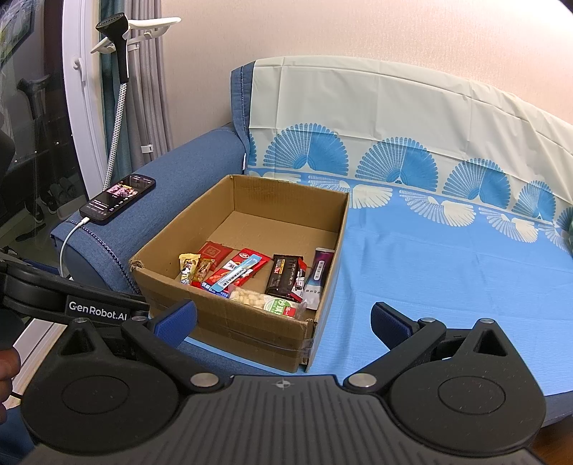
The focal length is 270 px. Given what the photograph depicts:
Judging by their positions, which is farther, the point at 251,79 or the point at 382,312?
the point at 251,79

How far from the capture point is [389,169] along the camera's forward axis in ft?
2.521

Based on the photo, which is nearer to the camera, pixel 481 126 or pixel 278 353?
pixel 278 353

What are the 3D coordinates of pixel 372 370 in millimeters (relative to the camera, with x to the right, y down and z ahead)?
(23, 34, 61)

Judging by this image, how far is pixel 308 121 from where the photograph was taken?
30.19 inches

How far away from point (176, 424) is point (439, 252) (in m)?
0.660

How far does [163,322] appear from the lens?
98mm

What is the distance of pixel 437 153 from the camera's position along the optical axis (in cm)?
70.6

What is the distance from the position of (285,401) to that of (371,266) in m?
0.523

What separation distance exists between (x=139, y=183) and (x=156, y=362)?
0.492 meters

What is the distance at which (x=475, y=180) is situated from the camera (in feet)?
2.290

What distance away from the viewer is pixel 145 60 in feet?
2.578

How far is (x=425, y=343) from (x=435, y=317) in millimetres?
435

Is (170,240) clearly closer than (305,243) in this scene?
Yes

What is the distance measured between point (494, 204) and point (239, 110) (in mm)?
920

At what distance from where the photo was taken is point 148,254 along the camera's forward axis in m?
0.384

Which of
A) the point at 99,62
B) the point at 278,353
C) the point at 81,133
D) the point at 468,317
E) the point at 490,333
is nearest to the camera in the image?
the point at 490,333

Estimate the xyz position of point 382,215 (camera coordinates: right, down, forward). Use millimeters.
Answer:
(267, -67, 698)

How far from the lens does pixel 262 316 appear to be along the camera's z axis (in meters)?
0.291

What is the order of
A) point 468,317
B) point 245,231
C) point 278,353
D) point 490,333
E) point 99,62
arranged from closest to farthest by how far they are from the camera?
point 490,333 → point 278,353 → point 468,317 → point 245,231 → point 99,62

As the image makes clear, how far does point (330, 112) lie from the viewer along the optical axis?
742 millimetres

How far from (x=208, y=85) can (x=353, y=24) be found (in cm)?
61.9

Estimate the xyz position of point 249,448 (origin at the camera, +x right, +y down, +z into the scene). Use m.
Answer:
(-0.006, 0.037, 0.036)
